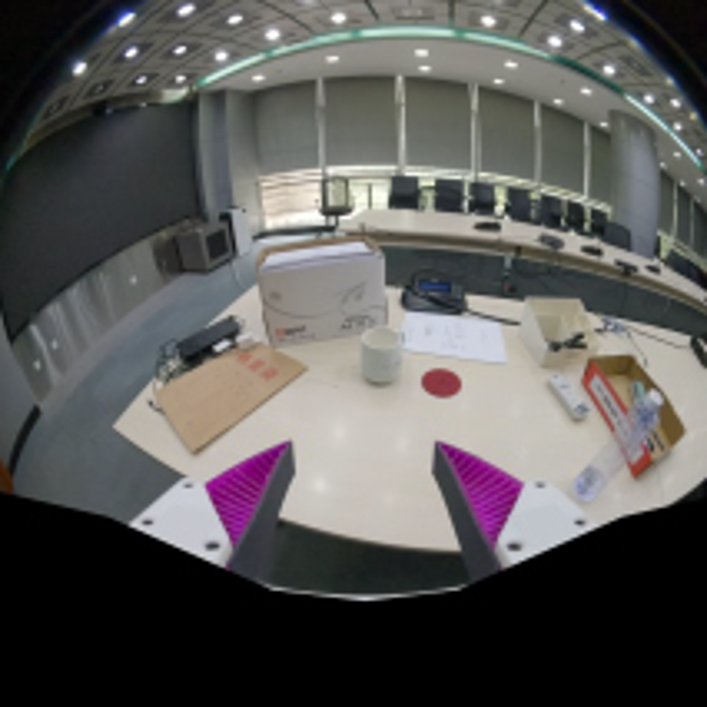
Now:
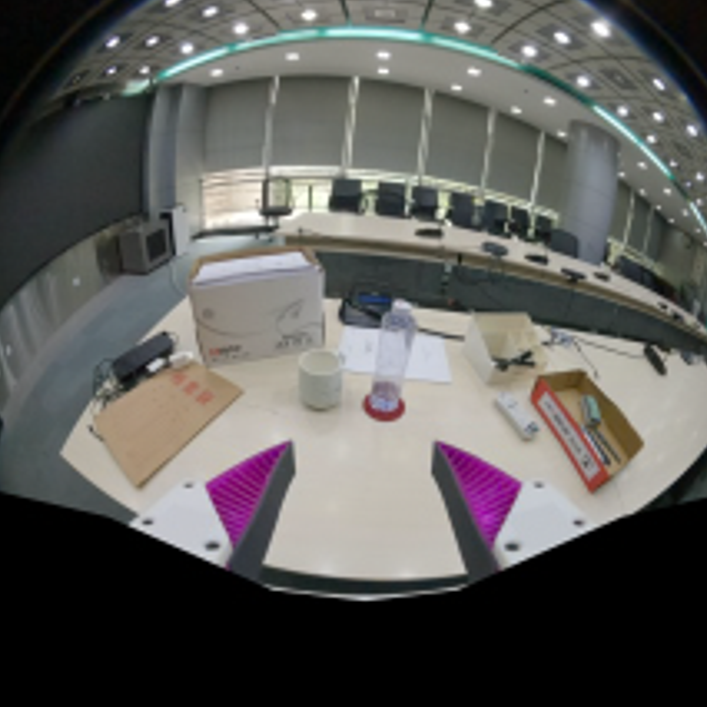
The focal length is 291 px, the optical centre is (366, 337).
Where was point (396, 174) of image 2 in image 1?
[452, 171]
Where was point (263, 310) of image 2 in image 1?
[328, 293]
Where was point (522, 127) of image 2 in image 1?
[567, 119]
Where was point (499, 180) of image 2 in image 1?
[552, 174]
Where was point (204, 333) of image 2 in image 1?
[270, 314]
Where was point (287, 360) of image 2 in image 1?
[350, 340]
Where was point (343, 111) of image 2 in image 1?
[393, 110]
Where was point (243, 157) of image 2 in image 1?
[299, 159]
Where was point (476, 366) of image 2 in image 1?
[531, 349]
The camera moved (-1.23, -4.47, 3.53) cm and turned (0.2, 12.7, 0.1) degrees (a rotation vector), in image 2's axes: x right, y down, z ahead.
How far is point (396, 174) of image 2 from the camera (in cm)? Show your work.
In image 1: (452, 171)
Lens distortion: too large to triangulate
Estimated depth ≈ 472.8 cm
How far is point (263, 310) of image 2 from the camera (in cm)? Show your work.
In image 1: (328, 293)
Lens distortion: small
Corrected for the turn = (328, 293) rotated by (-0.2, -12.7, -0.1) degrees = (259, 292)
Shift in y = 292 - 310 = -18 px
Pixels from centre = 292 - 337 = -45 px
Depth = (focal length * move down - pixels from centre * move ahead) / shift = (291 * (-4.47) - (-45) * 3.53) / (-18) = (-1300.77 - (-158.85)) / (-18) = -1141.92 / (-18) = 63.4 cm
